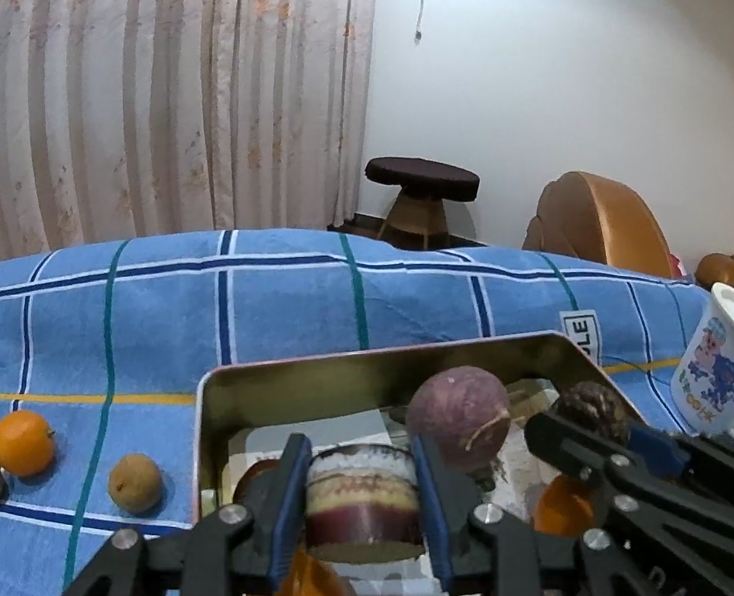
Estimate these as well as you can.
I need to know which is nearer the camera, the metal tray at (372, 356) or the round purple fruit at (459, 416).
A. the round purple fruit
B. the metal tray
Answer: A. the round purple fruit
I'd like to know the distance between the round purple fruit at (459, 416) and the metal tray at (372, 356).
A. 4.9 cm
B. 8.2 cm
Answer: A. 4.9 cm
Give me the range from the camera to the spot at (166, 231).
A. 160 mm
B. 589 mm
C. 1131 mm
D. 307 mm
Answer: C. 1131 mm
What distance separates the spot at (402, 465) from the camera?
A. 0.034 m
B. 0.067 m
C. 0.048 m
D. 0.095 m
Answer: D. 0.095 m
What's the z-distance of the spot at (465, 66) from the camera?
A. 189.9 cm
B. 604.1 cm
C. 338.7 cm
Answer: A. 189.9 cm
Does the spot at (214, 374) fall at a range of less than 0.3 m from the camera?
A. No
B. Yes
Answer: B. Yes
